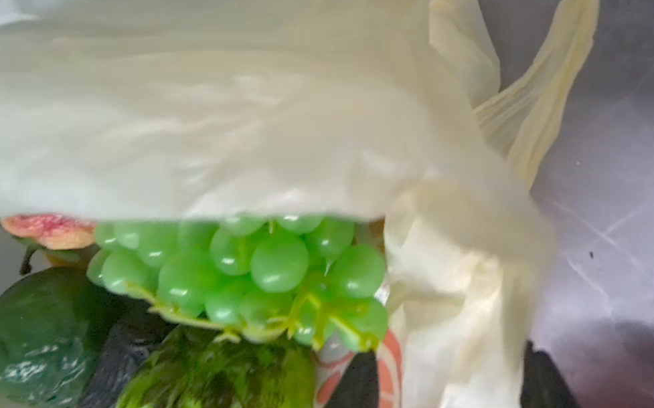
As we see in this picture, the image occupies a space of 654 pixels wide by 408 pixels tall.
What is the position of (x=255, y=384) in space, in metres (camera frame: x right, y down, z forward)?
(-0.024, 0.064, 0.201)

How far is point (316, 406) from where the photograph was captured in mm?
223

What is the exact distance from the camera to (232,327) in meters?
0.181

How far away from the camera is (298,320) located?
0.170 m

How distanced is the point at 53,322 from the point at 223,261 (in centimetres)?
12.6

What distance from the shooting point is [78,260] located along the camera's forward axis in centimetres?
27.7

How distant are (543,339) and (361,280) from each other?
7.7 cm

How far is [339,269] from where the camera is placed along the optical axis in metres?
0.172

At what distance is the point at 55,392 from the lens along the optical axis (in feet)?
0.883

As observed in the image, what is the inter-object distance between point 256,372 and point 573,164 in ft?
0.481

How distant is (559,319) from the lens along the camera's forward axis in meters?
0.171

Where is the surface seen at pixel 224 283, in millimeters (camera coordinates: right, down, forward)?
(-33, 24, 179)

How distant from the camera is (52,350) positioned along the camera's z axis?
0.853 feet

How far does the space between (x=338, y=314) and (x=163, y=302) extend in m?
0.065

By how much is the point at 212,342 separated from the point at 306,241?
0.070m

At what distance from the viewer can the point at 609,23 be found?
0.452ft

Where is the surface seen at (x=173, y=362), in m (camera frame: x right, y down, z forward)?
(-0.057, 0.056, 0.214)

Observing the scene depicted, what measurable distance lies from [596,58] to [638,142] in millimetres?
33
